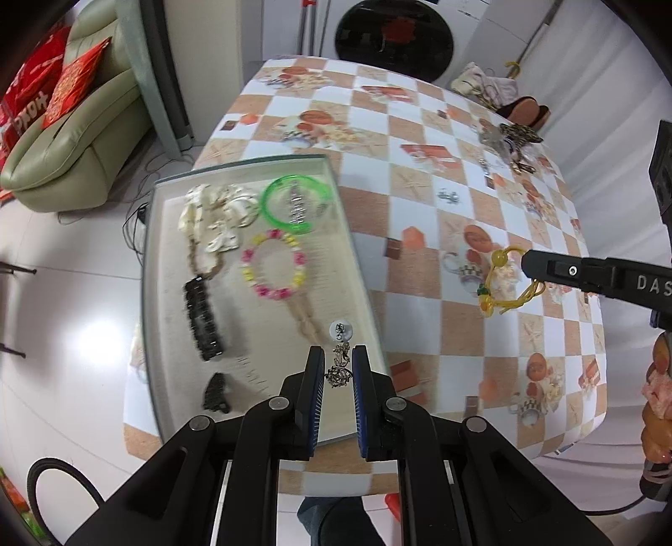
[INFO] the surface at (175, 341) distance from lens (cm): 21.4
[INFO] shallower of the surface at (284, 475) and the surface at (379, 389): surface at (379, 389)
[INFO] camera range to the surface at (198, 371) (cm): 21.0
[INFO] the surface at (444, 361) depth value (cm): 26.0
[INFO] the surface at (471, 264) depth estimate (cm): 30.4
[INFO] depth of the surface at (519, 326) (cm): 29.1
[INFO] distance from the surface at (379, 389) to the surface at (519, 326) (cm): 30.8
